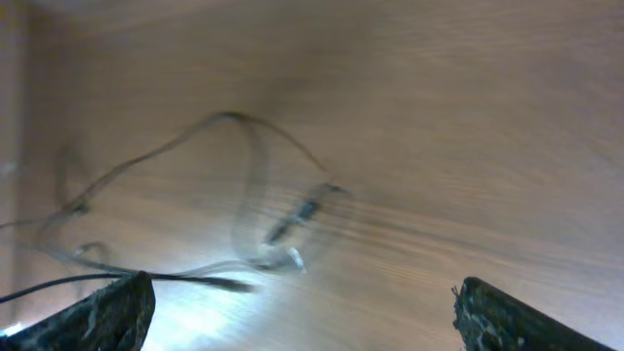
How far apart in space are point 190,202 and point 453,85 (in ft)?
1.166

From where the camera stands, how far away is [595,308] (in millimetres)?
222

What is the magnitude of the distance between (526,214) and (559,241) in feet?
0.092

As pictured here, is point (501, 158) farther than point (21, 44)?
No

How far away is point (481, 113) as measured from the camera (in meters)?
0.260

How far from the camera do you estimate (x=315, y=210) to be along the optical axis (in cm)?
33.9

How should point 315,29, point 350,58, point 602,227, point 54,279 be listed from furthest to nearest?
point 54,279, point 315,29, point 350,58, point 602,227

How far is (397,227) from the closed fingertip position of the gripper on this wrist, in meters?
0.216

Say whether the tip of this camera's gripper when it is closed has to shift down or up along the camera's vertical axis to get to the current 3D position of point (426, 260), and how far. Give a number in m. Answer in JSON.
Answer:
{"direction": "down", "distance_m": 0.042}

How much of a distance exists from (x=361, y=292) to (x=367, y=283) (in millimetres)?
12

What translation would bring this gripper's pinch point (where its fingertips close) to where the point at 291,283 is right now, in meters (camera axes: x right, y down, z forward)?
(-0.020, 0.087, 0.260)

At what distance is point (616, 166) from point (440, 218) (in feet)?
0.402

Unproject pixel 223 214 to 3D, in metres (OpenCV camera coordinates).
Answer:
(-0.110, 0.052, 0.408)

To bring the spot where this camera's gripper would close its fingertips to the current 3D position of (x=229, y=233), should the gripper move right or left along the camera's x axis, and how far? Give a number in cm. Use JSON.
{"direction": "left", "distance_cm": 10.1}

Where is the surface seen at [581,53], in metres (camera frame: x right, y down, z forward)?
(0.197, -0.088, 0.227)

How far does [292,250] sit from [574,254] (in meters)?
0.247

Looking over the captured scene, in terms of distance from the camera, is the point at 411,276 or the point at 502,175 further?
the point at 411,276

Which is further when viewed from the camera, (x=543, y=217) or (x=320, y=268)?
(x=320, y=268)

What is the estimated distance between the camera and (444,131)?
274mm

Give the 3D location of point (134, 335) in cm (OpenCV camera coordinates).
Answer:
(-4.7, 4.3, 8.4)

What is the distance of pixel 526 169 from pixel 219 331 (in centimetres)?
39.2

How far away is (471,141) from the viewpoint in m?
0.263

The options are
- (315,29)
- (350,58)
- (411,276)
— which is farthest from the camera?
(315,29)

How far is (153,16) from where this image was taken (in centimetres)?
49.2

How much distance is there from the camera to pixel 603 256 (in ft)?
0.722

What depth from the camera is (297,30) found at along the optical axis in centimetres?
35.3

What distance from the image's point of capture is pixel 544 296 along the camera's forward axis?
0.236 m
